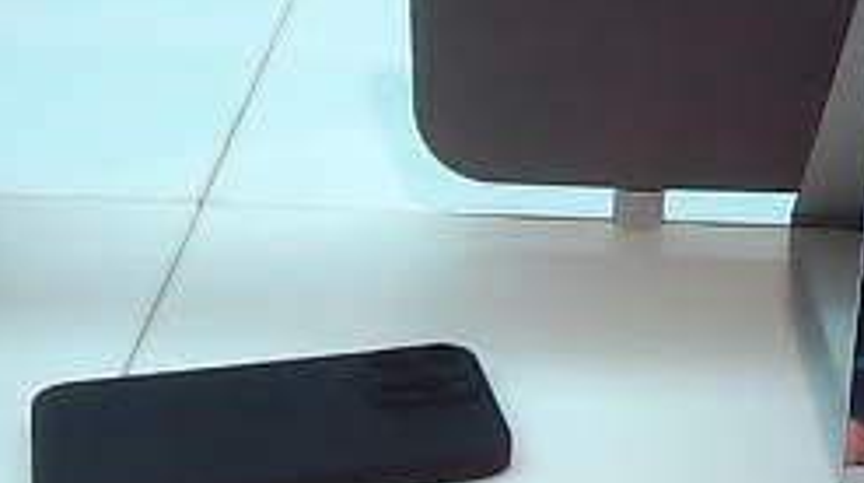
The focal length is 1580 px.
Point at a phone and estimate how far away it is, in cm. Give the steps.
Pixel: (274, 432)
Edge pixels: (33, 461), (498, 403)
Size in pixels = √((498 − 33)² + (461 − 403)²) = 469 px
Physical size ≈ 16.2 cm
Distance = focal length × physical size ÷ size in pixels = 1580 × 16.2 ÷ 469 = 54.6 cm
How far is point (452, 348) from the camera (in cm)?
60.6
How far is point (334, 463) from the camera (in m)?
0.543
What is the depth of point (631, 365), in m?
0.622
